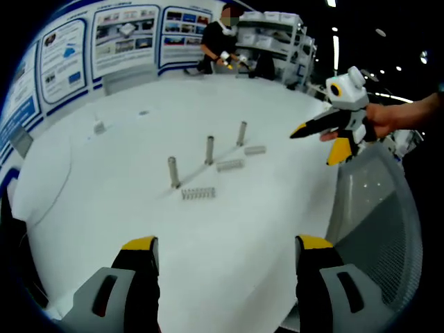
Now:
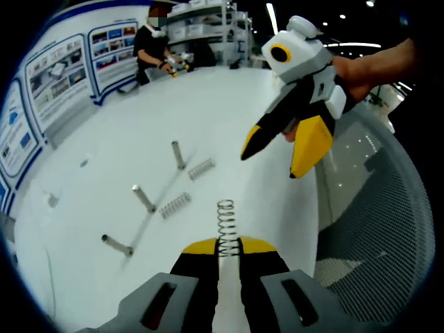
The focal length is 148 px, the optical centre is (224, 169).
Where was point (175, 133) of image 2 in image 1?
[236, 120]
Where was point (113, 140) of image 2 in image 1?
[177, 106]
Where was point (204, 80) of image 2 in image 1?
[263, 90]
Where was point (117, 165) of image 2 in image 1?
[181, 124]
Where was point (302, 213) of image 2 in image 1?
[321, 206]
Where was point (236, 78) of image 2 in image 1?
[291, 98]
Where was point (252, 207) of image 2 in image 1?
[286, 188]
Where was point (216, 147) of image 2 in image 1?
[268, 141]
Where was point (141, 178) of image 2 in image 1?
[203, 140]
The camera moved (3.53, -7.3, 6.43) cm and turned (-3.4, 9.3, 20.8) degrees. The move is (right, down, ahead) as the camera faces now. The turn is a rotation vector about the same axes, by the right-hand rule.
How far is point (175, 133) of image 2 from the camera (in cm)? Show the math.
In image 1: (236, 120)
Lens distortion: small
With the camera's turn undone = (236, 120) rotated by (3.4, -9.3, -20.8) degrees = (192, 113)
Parallax in y = 113 − 133 = -20 px
Pixels from centre = 113 − 169 = -56 px
Depth = (focal length × move down − pixels from centre × move ahead) ÷ parallax = (148 × (-7.3) − (-56) × 6.43) ÷ (-20) = (-1080.4 − (-360.08)) ÷ (-20) = -720.32 ÷ (-20) = 36.0 cm
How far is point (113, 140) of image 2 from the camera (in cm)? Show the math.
In image 1: (177, 106)
Lens distortion: too large to triangulate
Depth by eye ≈ 36.2 cm
